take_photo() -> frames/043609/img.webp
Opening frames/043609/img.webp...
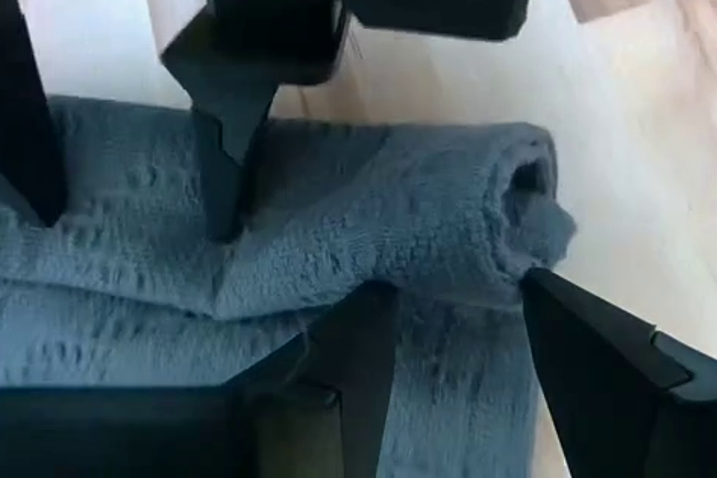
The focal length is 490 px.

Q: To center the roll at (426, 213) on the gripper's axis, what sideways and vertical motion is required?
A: 0.009 meters to the left, then 0.016 meters up
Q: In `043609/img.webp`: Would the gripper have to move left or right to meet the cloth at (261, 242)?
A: Left
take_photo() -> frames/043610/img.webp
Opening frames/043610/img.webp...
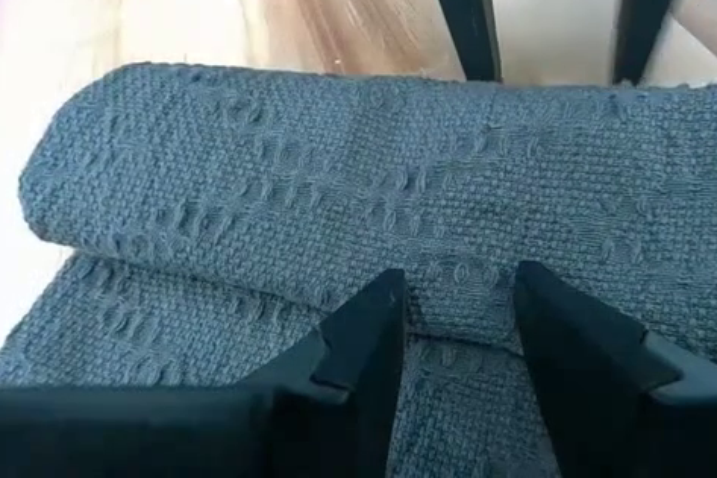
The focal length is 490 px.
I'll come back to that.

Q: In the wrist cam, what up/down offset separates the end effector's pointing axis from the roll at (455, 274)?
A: 0.008 meters up
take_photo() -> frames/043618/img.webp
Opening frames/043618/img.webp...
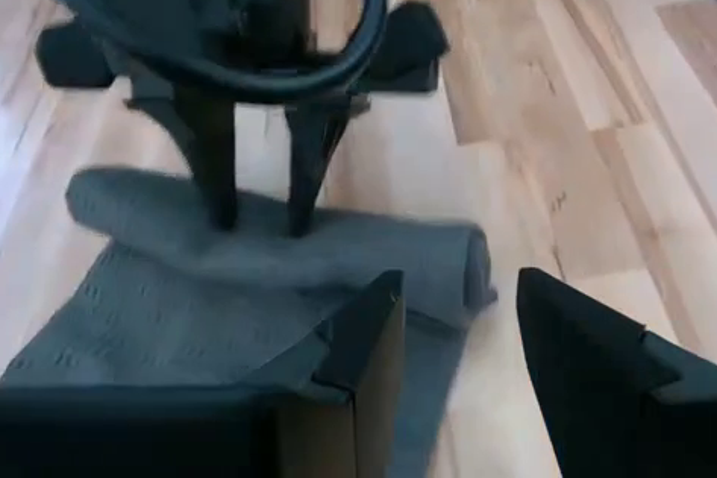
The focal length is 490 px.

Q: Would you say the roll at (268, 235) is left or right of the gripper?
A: Left
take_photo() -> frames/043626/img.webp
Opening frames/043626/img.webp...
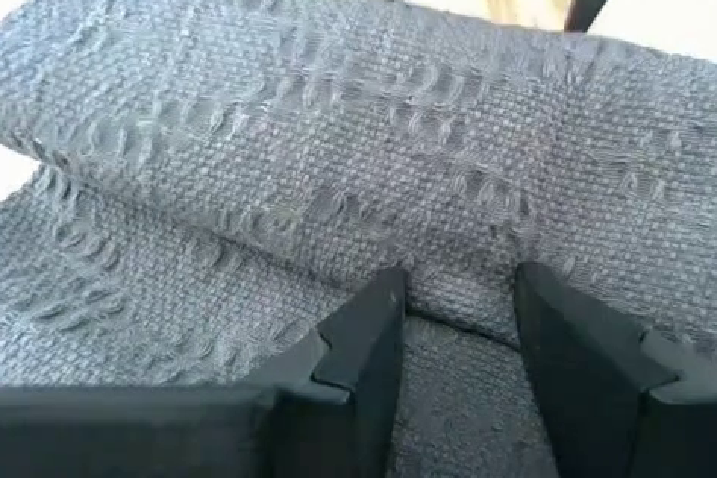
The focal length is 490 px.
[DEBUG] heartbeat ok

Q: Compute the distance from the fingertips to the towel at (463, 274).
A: Approximately 0.009 meters
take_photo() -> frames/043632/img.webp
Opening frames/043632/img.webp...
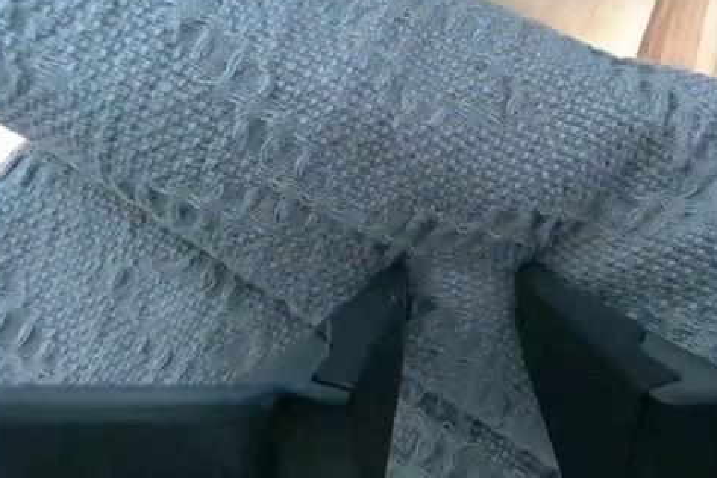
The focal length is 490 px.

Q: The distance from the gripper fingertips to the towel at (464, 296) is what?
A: Approximately 0.006 meters
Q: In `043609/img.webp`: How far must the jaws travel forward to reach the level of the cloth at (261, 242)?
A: Approximately 0.026 meters
